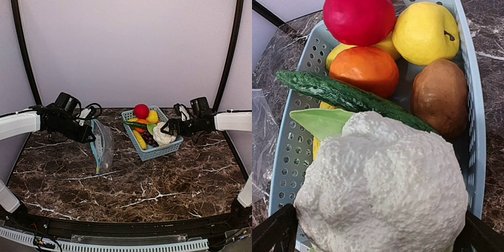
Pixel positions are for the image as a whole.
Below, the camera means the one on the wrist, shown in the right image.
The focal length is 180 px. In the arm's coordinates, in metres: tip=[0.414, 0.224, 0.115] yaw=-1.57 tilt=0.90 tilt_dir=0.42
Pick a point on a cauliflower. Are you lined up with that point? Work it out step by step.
Cauliflower: pixel (384, 189)
Spot straight below the gripper: (374, 217)
Offset right in the image: about 0.018 m
Offset up in the image: about 0.017 m
Image right, in the arm's axes = (cos(yaw), sin(yaw)) = (cos(-1.57), sin(-1.57)) = (0.001, -1.000)
Image up, in the arm's axes = (-sin(yaw), cos(yaw)) = (1.000, 0.001)
Move = offset right * image right + offset up * image up = 0.018 * (0.001, -1.000) + 0.017 * (1.000, 0.001) = (0.017, -0.018) m
New position = tip + move = (0.414, 0.224) + (0.017, -0.018) = (0.431, 0.206) m
Distance to move = sqrt(0.017^2 + (-0.018)^2) = 0.025 m
Lined up (within 0.02 m)? 0.025 >= 0.02, so no
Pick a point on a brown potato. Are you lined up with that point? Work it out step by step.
Brown potato: pixel (439, 97)
Spot straight below the gripper: (374, 217)
Offset right in the image: about 0.039 m
Offset up in the image: about 0.087 m
Image right, in the arm's axes = (cos(yaw), sin(yaw)) = (cos(-1.57), sin(-1.57)) = (0.001, -1.000)
Image up, in the arm's axes = (-sin(yaw), cos(yaw)) = (1.000, 0.001)
Move = offset right * image right + offset up * image up = 0.039 * (0.001, -1.000) + 0.087 * (1.000, 0.001) = (0.087, -0.039) m
New position = tip + move = (0.414, 0.224) + (0.087, -0.039) = (0.501, 0.185) m
Distance to move = sqrt(0.087^2 + (-0.039)^2) = 0.095 m
Lined up (within 0.02 m)? 0.095 >= 0.02, so no
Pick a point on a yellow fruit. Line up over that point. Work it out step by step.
Yellow fruit: pixel (426, 31)
Spot straight below the gripper: (374, 217)
Offset right in the image: about 0.042 m
Offset up in the image: about 0.155 m
Image right, in the arm's axes = (cos(yaw), sin(yaw)) = (cos(-1.57), sin(-1.57)) = (0.001, -1.000)
Image up, in the arm's axes = (-sin(yaw), cos(yaw)) = (1.000, 0.001)
Move = offset right * image right + offset up * image up = 0.042 * (0.001, -1.000) + 0.155 * (1.000, 0.001) = (0.155, -0.042) m
New position = tip + move = (0.414, 0.224) + (0.155, -0.042) = (0.569, 0.182) m
Distance to move = sqrt(0.155^2 + (-0.042)^2) = 0.161 m
Lined up to begin with (within 0.02 m)? 0.161 >= 0.02, so no
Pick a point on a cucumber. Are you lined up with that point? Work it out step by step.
Cucumber: pixel (347, 97)
Spot straight below the gripper: (374, 217)
Offset right in the image: about -0.036 m
Offset up in the image: about 0.096 m
Image right, in the arm's axes = (cos(yaw), sin(yaw)) = (cos(-1.57), sin(-1.57)) = (0.001, -1.000)
Image up, in the arm's axes = (-sin(yaw), cos(yaw)) = (1.000, 0.001)
Move = offset right * image right + offset up * image up = -0.036 * (0.001, -1.000) + 0.096 * (1.000, 0.001) = (0.096, 0.036) m
New position = tip + move = (0.414, 0.224) + (0.096, 0.036) = (0.510, 0.260) m
Distance to move = sqrt(0.096^2 + 0.036^2) = 0.103 m
Lined up (within 0.02 m)? 0.103 >= 0.02, so no
